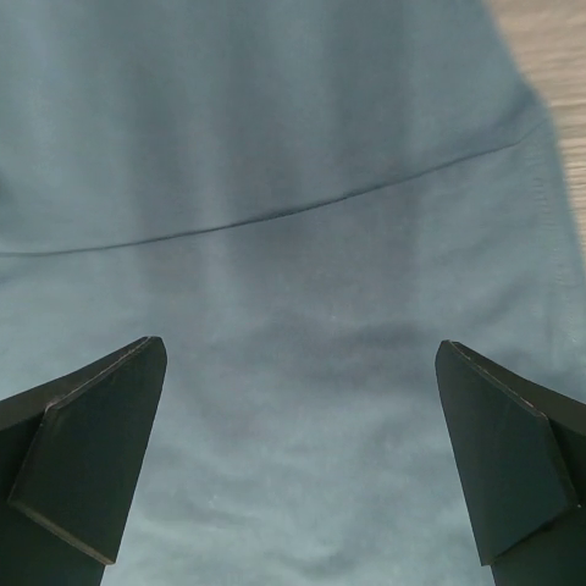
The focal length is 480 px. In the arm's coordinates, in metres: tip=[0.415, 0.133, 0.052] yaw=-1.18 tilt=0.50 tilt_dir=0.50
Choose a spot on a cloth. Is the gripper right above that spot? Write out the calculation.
Cloth: at (308, 192)
Spot straight below the gripper: (305, 300)
Offset right in the image ≈ 0.001 m
Offset up in the image ≈ 0.042 m
Image right, in the arm's axes = (cos(yaw), sin(yaw)) = (cos(-1.18), sin(-1.18)) = (0.381, -0.925)
Image up, in the arm's axes = (-sin(yaw), cos(yaw)) = (0.925, 0.381)
Move = offset right × image right + offset up × image up = 0.001 × (0.381, -0.925) + 0.042 × (0.925, 0.381) = (0.039, 0.015) m
New position = tip + move = (0.415, 0.133) + (0.039, 0.015) = (0.454, 0.148) m
Length of the move = √(0.039² + 0.015²) = 0.042 m
Lined up (within 0.02 m)? 0.042 ≥ 0.02, so no
